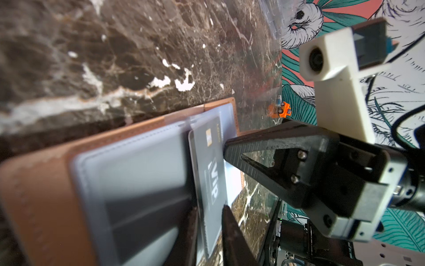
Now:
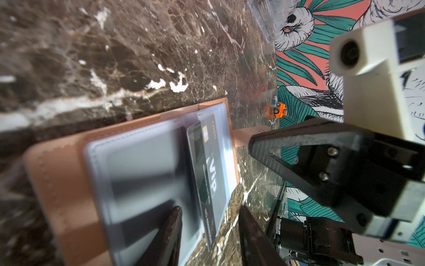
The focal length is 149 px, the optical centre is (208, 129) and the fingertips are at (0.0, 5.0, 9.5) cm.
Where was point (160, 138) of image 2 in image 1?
[163, 144]
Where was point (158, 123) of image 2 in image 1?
[161, 128]
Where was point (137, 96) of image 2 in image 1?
[138, 96]
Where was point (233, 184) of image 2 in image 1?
[238, 189]
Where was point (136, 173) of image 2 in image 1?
[138, 189]
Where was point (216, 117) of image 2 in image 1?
[221, 119]
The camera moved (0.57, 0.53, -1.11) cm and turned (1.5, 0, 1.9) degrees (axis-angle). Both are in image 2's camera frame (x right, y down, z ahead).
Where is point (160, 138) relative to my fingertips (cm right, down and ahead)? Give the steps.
Same point in image 1: (163, 144)
Lens distortion: small
With the camera's turn undone = (163, 144) rotated by (-1.5, 0, -1.9) degrees = (163, 149)
Disparity in y = 149 − 138 = 11 px
Pixels from centre = 149 − 129 = 20 px
Depth = (focal length × move down − pixels from centre × move ahead) ÷ disparity = (149 × 0.53 − 20 × (-1.11)) ÷ 11 = (78.97 − (-22.2)) ÷ 11 = 101.17 ÷ 11 = 9.2 cm
Right of the camera = (x − centre x) × depth ÷ focal length = (160 − 208) × 9.2 ÷ 149 = -3.0 cm
Down from the camera = (y − centre y) × depth ÷ focal length = (138 − 129) × 9.2 ÷ 149 = 0.6 cm
Offset = (right, down, depth) − fingertips = (-3.0, 0.6, 9.2) − (0.0, 5.0, 9.5) = (-3.0, -4.4, -0.3) cm
Is that point where the fingertips would close? no
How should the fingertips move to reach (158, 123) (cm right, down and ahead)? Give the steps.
Same point in image 1: (161, 128)
Lens distortion: small
With the camera's turn undone = (161, 128) rotated by (-1.5, 0, -1.9) degrees = (161, 133)
Disparity in y = 133 − 123 = 10 px
Pixels from centre = 133 − 129 = 4 px
Depth = (focal length × move down − pixels from centre × move ahead) ÷ disparity = (149 × 0.53 − 4 × (-1.11)) ÷ 10 = (78.97 − (-4.44)) ÷ 10 = 83.41 ÷ 10 = 8.3 cm
Right of the camera = (x − centre x) × depth ÷ focal length = (158 − 208) × 8.3 ÷ 149 = -2.8 cm
Down from the camera = (y − centre y) × depth ÷ focal length = (123 − 129) × 8.3 ÷ 149 = -0.3 cm
Offset = (right, down, depth) − fingertips = (-2.8, -0.3, 8.3) − (0.0, 5.0, 9.5) = (-2.8, -5.3, -1.2) cm
Is that point where the fingertips would close? no
